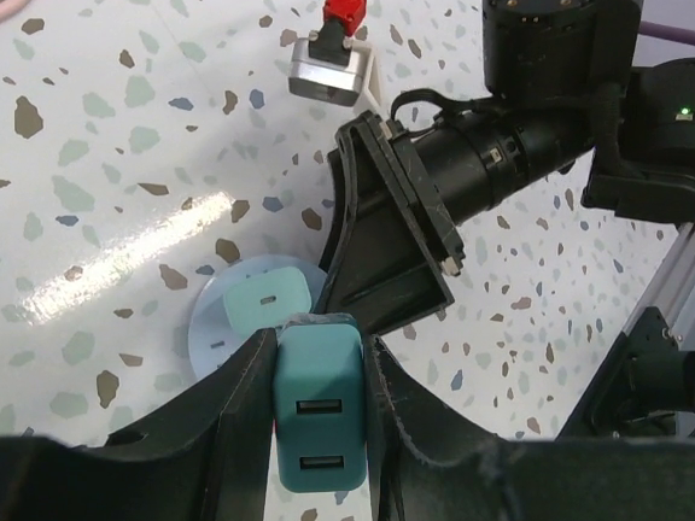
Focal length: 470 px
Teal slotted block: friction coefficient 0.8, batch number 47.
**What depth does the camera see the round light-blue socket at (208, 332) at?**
28.7 cm

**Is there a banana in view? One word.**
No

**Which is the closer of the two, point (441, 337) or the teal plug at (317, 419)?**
The teal plug at (317, 419)

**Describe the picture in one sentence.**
A black gripper holds a teal block with two dark slots over a speckled terrazzo-style surface, next to a pale blue round piece and a second black robot arm.

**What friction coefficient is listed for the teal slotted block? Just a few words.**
0.8

